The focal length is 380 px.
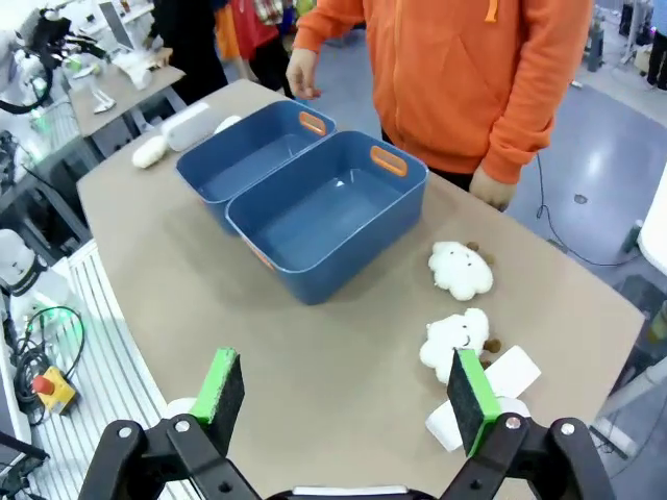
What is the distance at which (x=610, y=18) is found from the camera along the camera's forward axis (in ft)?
10.151

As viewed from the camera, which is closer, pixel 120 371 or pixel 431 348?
pixel 431 348

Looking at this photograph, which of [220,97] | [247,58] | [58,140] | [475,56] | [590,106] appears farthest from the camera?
[590,106]

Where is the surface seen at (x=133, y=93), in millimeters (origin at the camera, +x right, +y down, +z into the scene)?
(-1005, -820, 1584)

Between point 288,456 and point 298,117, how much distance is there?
0.629 metres

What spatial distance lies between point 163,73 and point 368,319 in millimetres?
1826

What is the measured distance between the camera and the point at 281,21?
1.621 m

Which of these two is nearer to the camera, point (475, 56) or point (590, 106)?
point (475, 56)

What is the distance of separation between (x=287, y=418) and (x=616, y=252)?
5.630 ft

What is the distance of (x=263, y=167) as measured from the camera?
748 mm

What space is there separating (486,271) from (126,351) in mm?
713

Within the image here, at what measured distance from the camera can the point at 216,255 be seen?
632 mm

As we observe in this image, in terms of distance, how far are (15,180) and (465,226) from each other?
6.272 feet

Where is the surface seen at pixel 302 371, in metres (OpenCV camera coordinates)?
(-0.042, 0.153, 0.485)

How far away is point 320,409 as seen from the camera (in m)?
0.449

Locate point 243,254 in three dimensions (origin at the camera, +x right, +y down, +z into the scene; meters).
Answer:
(-0.153, -0.003, 0.625)

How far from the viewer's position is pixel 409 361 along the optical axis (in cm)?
47.2

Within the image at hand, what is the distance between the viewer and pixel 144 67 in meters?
1.713

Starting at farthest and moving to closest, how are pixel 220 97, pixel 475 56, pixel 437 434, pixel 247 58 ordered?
pixel 247 58, pixel 220 97, pixel 475 56, pixel 437 434

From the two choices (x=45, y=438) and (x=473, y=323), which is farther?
(x=45, y=438)

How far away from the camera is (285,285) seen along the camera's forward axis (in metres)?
0.522

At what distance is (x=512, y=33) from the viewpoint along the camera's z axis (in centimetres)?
46.5

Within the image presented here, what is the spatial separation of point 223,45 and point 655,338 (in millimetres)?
3063
